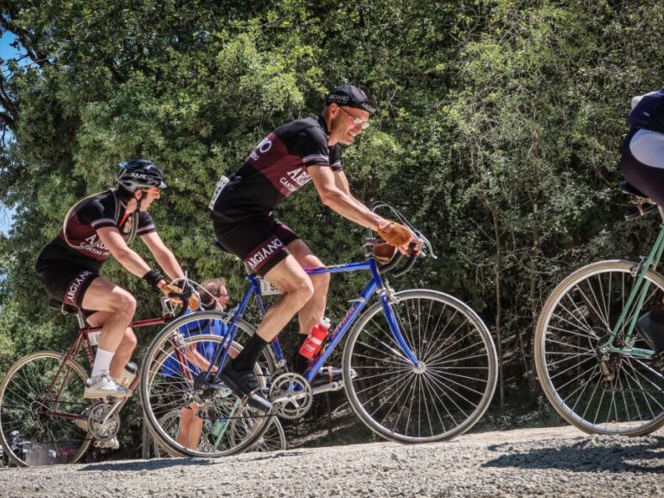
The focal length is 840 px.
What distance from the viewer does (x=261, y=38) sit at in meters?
14.8

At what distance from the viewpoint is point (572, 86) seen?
12.0 meters

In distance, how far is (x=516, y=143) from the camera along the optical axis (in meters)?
12.3

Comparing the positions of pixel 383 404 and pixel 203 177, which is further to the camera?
pixel 203 177

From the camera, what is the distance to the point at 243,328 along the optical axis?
5.60 meters

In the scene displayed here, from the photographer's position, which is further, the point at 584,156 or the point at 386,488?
the point at 584,156

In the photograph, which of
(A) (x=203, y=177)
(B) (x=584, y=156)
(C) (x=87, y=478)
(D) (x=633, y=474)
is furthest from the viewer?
(A) (x=203, y=177)

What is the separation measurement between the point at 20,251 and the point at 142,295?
11.9 ft

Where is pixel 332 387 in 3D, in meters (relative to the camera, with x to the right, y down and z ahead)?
(0.00, 0.88, 5.32)

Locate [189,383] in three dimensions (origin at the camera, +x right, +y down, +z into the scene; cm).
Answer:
(-97, 92, 573)

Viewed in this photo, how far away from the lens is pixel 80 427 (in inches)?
271

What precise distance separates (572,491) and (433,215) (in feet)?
38.6

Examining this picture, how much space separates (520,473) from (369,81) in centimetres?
1186

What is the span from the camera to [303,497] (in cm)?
375

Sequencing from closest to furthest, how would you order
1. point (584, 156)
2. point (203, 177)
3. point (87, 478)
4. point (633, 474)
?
point (633, 474) → point (87, 478) → point (584, 156) → point (203, 177)

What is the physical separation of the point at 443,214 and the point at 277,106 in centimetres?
353

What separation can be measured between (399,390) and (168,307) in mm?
1983

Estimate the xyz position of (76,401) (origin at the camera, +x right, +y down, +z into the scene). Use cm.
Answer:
(-216, 129, 708)

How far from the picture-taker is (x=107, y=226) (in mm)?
6141

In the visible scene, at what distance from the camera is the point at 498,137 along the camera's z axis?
39.4ft

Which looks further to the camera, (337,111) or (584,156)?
(584,156)

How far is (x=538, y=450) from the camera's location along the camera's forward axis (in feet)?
14.4

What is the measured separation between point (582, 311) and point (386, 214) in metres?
8.69
